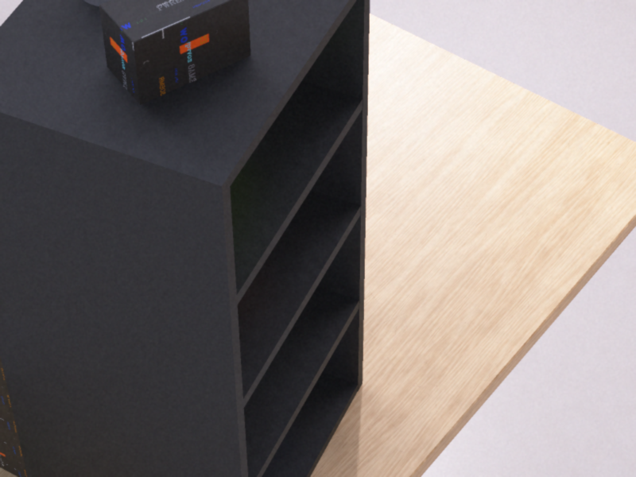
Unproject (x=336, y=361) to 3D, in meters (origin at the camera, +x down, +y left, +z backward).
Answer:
(0.161, -0.024, -2.329)

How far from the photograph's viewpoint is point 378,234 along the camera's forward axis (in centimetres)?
254.3

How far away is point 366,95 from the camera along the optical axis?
6.460 feet

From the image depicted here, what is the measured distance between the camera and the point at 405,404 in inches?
92.19

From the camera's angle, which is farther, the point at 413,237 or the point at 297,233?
the point at 413,237

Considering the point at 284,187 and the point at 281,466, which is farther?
the point at 281,466

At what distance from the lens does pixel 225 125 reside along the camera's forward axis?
5.546 feet

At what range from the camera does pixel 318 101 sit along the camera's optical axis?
1.960 metres

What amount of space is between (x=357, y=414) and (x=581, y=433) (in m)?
0.923

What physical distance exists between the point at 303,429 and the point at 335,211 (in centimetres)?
35.2

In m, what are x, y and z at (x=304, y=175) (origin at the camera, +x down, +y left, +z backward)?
(-0.067, 0.014, -1.885)

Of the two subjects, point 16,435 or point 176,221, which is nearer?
point 176,221

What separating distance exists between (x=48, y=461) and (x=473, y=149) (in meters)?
0.851

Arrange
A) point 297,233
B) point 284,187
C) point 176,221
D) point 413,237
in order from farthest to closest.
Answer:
point 413,237
point 297,233
point 284,187
point 176,221

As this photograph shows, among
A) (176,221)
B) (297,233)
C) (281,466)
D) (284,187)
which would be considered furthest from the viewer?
(281,466)

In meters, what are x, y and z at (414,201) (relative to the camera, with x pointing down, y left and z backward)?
(-0.054, -0.140, -2.586)

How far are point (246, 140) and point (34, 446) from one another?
2.098ft

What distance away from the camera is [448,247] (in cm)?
252.6

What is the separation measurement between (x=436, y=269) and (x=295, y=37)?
788 millimetres

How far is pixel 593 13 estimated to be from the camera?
3901 mm

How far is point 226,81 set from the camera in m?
1.731

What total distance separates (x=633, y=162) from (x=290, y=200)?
3.030 ft

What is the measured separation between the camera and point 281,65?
174.6 cm
